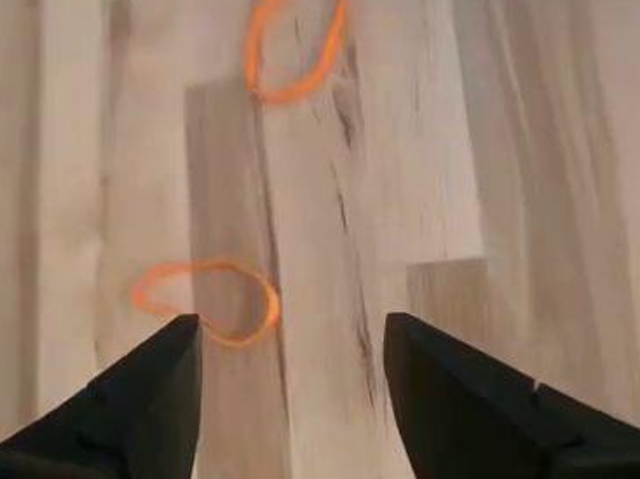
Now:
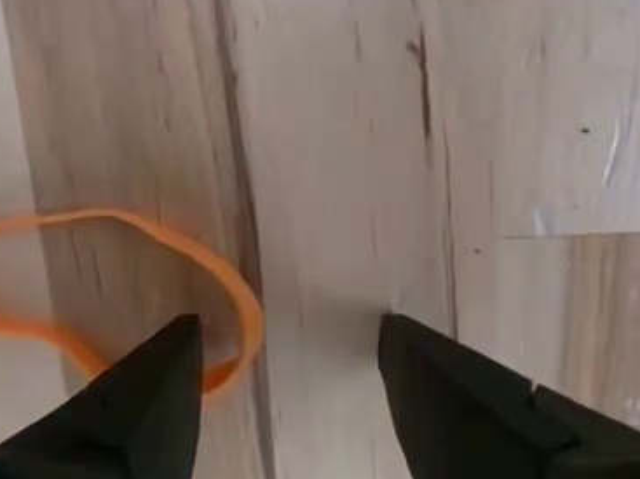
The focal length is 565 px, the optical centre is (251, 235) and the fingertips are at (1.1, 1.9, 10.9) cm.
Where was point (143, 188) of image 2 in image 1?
[234, 251]
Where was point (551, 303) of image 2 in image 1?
[404, 294]
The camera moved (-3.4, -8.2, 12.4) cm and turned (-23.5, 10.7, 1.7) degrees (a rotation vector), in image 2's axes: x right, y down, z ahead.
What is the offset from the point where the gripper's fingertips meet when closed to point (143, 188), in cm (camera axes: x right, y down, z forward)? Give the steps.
In image 1: (234, 251)
Lens distortion: small
Corrected for the turn = (234, 251) rotated by (23.5, -10.7, -1.7) degrees = (116, 7)
Parallax in y = 7 - 188 = -181 px
Pixels from centre = 7 - 235 = -228 px
Depth = (focal length * move down - pixels from centre * move ahead) / parallax = (565 * (-8.2) - (-228) * 12.4) / (-181) = (-4633 - (-2827.2)) / (-181) = -1805.8 / (-181) = 10.0 cm
Right of the camera = (x - centre x) * depth / focal length = (143 - 251) * 10.0 / 565 = -1.9 cm
Down from the camera = (y - centre y) * depth / focal length = (188 - 235) * 10.0 / 565 = -0.8 cm
Offset = (right, down, depth) - fingertips = (-1.9, -0.8, 10.0) - (1.1, 1.9, 10.9) = (-3.0, -2.7, -0.9) cm
Between the fingers? no
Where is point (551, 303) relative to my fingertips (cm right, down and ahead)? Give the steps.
In image 1: (404, 294)
Lens distortion: small
Corrected for the turn = (404, 294) rotated by (23.5, -10.7, -1.7) degrees = (296, 55)
Parallax in x = 296 - 551 = -255 px
Pixels from centre = 296 - 251 = 45 px
Depth = (focal length * move right - pixels from centre * move ahead) / parallax = (565 * (-3.4) - 45 * 12.4) / (-255) = (-1921 - 558) / (-255) = -2479 / (-255) = 9.7 cm
Right of the camera = (x - centre x) * depth / focal length = (551 - 251) * 9.7 / 565 = 5.2 cm
Down from the camera = (y - centre y) * depth / focal length = (303 - 235) * 9.7 / 565 = 1.2 cm
Offset = (right, down, depth) - fingertips = (5.2, 1.2, 9.7) - (1.1, 1.9, 10.9) = (4.1, -0.7, -1.2) cm
Between the fingers? maybe
